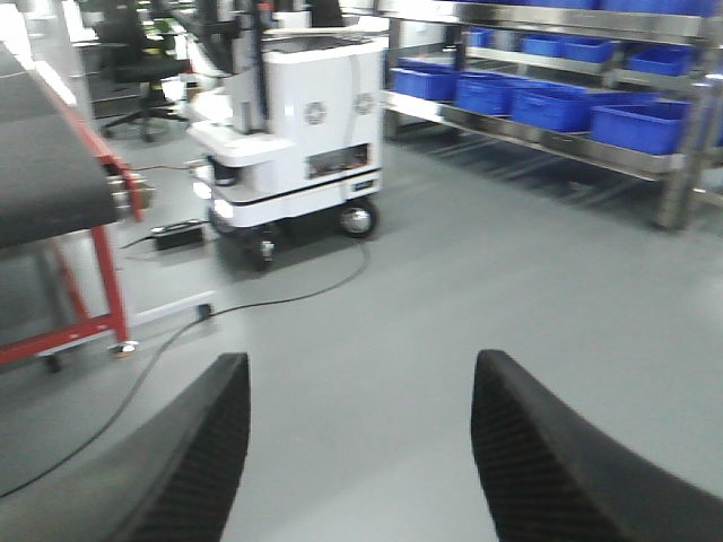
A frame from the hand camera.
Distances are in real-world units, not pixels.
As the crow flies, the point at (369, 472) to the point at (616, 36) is 7 feet.
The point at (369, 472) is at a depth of 5 feet.
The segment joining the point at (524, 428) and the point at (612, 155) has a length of 9 feet.
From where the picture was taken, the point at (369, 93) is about 7 feet away.
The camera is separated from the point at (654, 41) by 7 feet.
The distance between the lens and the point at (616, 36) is 8 feet.
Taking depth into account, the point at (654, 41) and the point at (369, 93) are 4 feet apart.
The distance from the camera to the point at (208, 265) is 8 feet.
